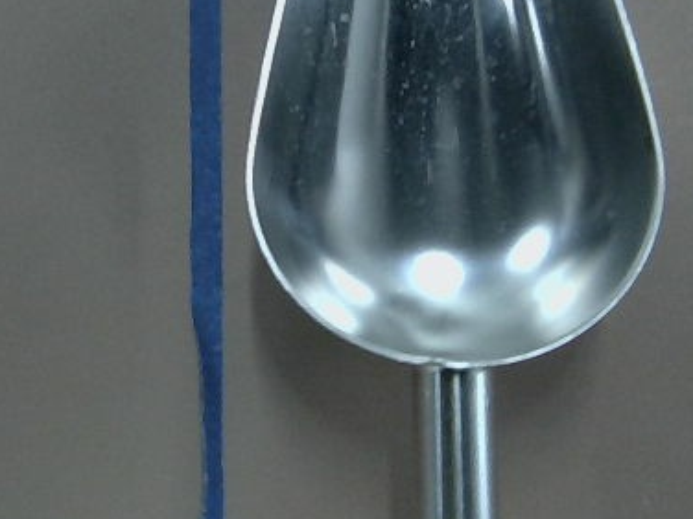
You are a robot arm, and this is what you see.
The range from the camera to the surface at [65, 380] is 25.4 cm.
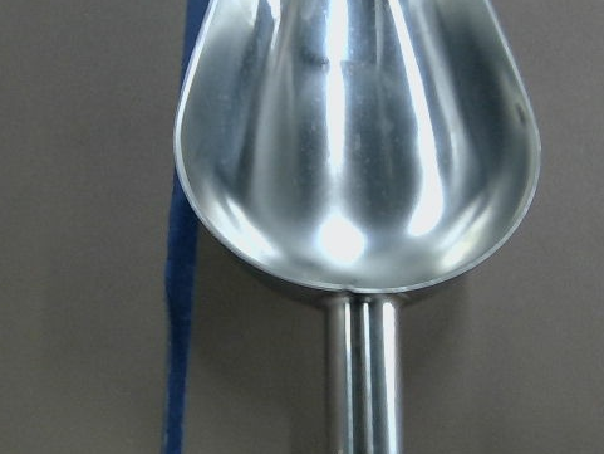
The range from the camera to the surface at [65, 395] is 18.1 cm.
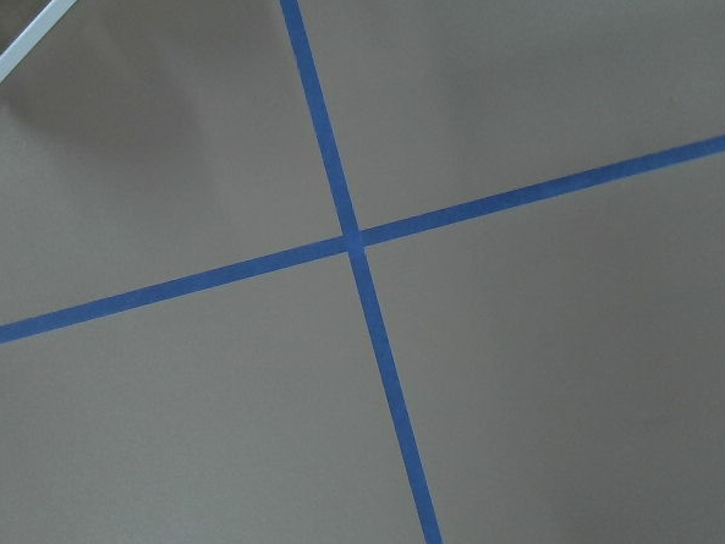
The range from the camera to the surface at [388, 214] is 33.2 cm.
